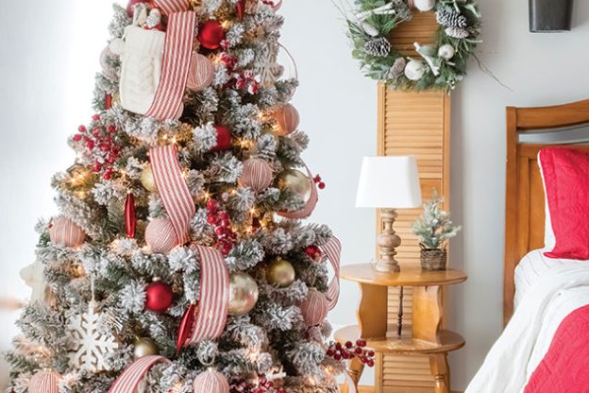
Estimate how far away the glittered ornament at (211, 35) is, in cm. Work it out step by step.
Edge pixels: (211, 19), (211, 50)
Actual size ≈ 6.6 cm
Size in pixels = 50 - 19 = 31 px
Focal length ≈ 790 px
Distance = focal length × actual size / size in pixels = 790 × 6.6 / 31 = 168.2 cm
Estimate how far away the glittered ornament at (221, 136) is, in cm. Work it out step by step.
Edge pixels: (220, 124), (220, 150)
Actual size ≈ 5.3 cm
Size in pixels = 150 - 124 = 26 px
Distance = focal length × actual size / size in pixels = 790 × 5.3 / 26 = 161.0 cm
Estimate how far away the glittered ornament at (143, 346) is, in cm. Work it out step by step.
Edge pixels: (133, 349), (157, 349)
Actual size ≈ 4.7 cm
Size in pixels = 157 - 133 = 24 px
Distance = focal length × actual size / size in pixels = 790 × 4.7 / 24 = 154.7 cm
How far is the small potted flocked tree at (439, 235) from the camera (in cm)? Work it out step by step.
Edge pixels: (443, 201), (420, 263)
Actual size ≈ 28.7 cm
Size in pixels = √((443 - 420)² + (263 - 201)²) = 66 px
Distance = focal length × actual size / size in pixels = 790 × 28.7 / 66 = 343.5 cm
